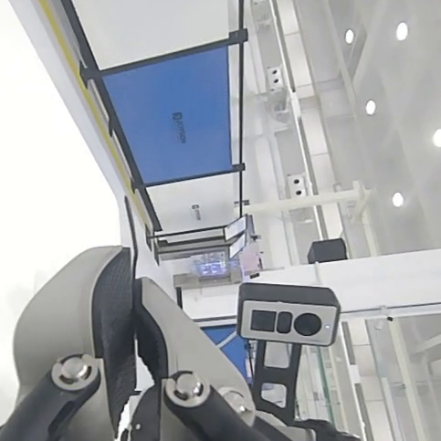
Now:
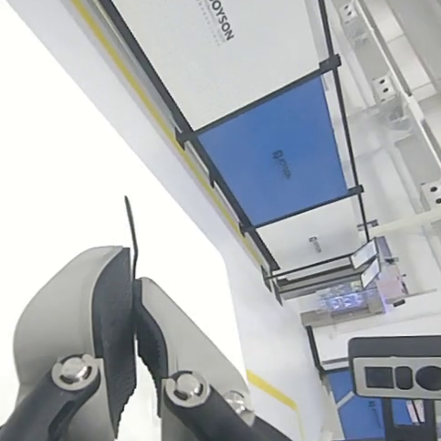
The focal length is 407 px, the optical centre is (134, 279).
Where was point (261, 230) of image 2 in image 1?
[151, 190]
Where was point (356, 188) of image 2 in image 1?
[239, 165]
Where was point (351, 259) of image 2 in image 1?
[223, 231]
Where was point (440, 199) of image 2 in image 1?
[299, 191]
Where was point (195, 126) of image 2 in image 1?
[102, 65]
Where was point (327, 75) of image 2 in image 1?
[233, 48]
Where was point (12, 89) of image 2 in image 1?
out of view
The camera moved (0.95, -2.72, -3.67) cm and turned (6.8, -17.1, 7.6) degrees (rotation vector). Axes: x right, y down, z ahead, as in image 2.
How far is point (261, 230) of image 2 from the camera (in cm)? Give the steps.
Match in image 1: (151, 190)
Lens distortion: small
With the camera's turn undone = (151, 190) rotated by (-6.8, 17.1, -7.6) degrees = (267, 227)
Parallax in x = 267 - 261 = 6 px, too small to triangulate
Depth by eye ≈ 357.5 cm
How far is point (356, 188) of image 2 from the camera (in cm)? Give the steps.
Match in image 1: (239, 165)
Lens distortion: small
With the camera's turn undone = (239, 165) rotated by (-6.8, 17.1, -7.6) degrees = (363, 182)
Parallax in x = 363 - 356 = 7 px, too small to triangulate
Depth by eye ≈ 307.4 cm
